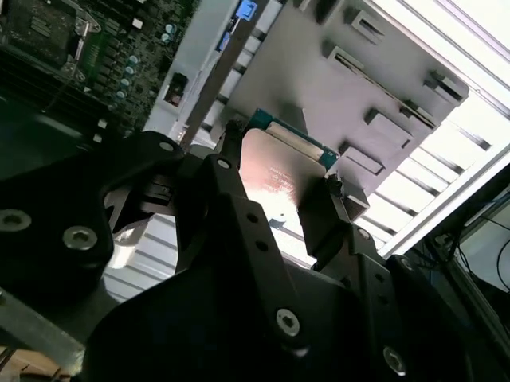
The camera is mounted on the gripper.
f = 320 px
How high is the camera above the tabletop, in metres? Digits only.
0.353
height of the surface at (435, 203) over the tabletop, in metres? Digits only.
0.000
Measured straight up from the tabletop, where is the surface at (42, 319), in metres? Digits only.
0.319
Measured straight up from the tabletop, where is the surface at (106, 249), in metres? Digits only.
0.306
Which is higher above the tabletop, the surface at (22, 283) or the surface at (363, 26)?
surface at (22, 283)
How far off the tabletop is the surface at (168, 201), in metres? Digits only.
0.267
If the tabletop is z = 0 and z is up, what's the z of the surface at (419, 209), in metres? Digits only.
0.000
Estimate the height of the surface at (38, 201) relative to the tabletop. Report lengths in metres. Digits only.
0.299
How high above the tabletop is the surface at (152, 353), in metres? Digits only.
0.323
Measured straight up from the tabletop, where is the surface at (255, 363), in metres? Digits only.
0.322
